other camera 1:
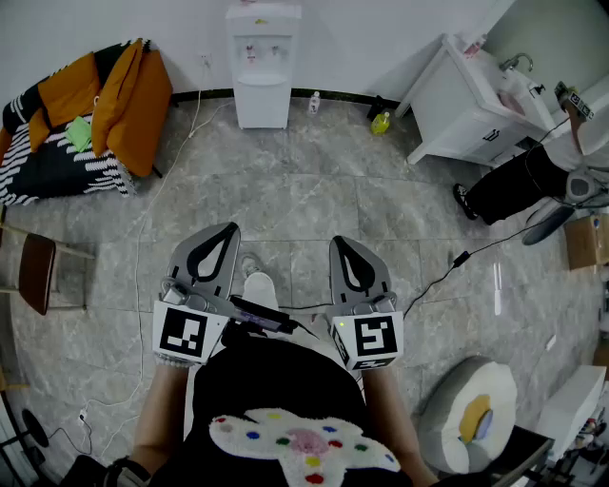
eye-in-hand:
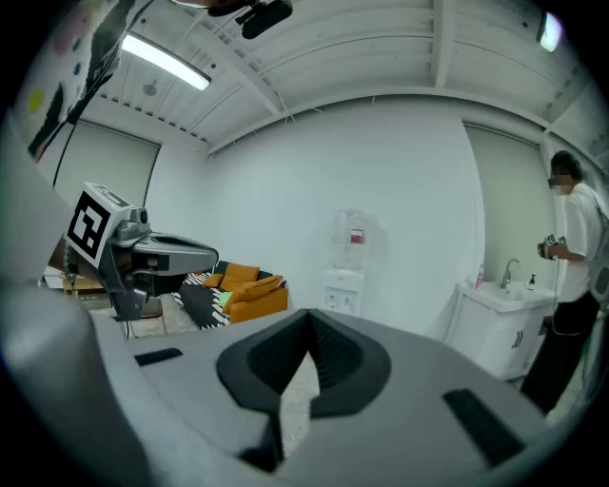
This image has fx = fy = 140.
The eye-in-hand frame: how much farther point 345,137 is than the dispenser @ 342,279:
0.35 meters
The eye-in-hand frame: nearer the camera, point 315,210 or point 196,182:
point 315,210
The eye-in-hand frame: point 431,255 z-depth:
0.96 meters
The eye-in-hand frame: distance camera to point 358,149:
1.26 meters
